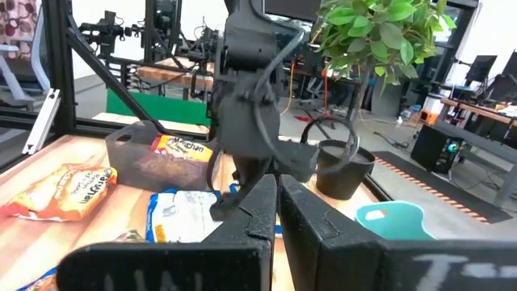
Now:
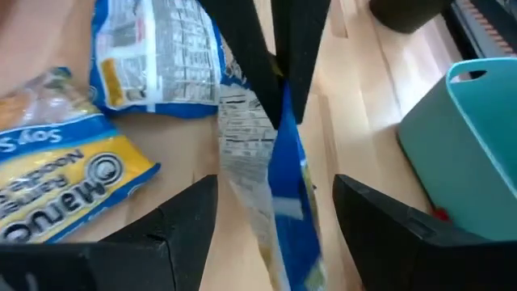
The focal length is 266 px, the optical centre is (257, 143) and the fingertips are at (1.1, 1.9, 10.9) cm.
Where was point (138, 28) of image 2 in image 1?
[177, 208]
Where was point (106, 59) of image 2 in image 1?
[157, 224]
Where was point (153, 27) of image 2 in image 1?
[185, 206]
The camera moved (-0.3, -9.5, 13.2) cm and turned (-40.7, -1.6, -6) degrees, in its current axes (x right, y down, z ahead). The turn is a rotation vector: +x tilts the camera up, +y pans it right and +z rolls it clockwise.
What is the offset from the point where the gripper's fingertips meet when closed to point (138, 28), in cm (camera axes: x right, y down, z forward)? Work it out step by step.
In image 1: (177, 208)
Lens distortion: small
Corrected for the turn = (177, 208) rotated by (40.7, 1.6, 6) degrees = (182, -2)
Disparity in x = 182 - 138 = 44 px
Pixels from centre = 182 - 257 = -75 px
Depth = (focal length * move right - pixels from centre * move ahead) / disparity = (266 * (-0.3) - (-75) * 13.2) / 44 = (-79.8 - (-990)) / 44 = 910.2 / 44 = 20.7 cm
Right of the camera = (x - centre x) * depth / focal length = (138 - 257) * 20.7 / 266 = -9.3 cm
Down from the camera = (y - centre y) * depth / focal length = (28 - 143) * 20.7 / 266 = -8.9 cm
From the fingertips = (right, down, depth) - fingertips = (-9.3, -8.9, 20.7) - (1.1, 1.9, 10.9) = (-10.4, -10.8, 9.8) cm
Between the fingers? no
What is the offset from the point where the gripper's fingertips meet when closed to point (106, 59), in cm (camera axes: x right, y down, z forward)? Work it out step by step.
In image 1: (157, 224)
Lens distortion: small
Corrected for the turn = (157, 224) rotated by (40.7, 1.6, 6) degrees = (162, 15)
Disparity in x = 162 - 106 = 56 px
Pixels from centre = 162 - 257 = -95 px
Depth = (focal length * move right - pixels from centre * move ahead) / disparity = (266 * (-0.3) - (-95) * 13.2) / 56 = (-79.8 - (-1254)) / 56 = 1174.2 / 56 = 21.0 cm
Right of the camera ≈ -12.1 cm
Down from the camera ≈ -6.7 cm
From the fingertips = (right, down, depth) - fingertips = (-12.1, -6.7, 21.0) - (1.1, 1.9, 10.9) = (-13.2, -8.6, 10.1) cm
Between the fingers? no
